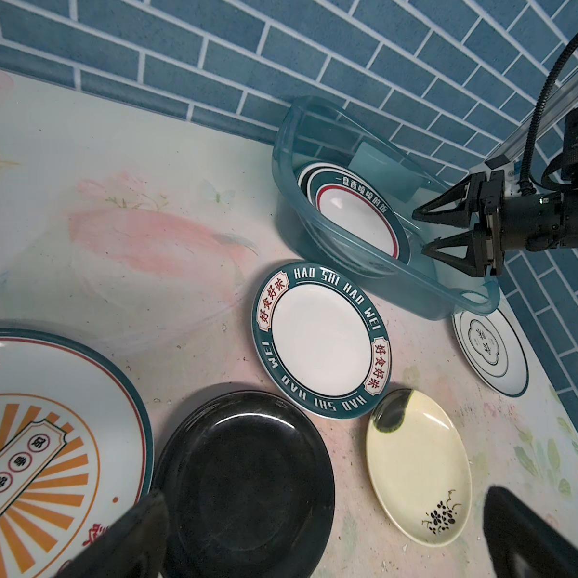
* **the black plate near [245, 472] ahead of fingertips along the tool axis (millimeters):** 127
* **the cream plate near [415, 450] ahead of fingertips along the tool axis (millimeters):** 210
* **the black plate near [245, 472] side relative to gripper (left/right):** left
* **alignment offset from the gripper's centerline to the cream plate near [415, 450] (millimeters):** right: 110 / down: 213
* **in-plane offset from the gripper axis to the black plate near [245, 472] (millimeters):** left: 64 / down: 143
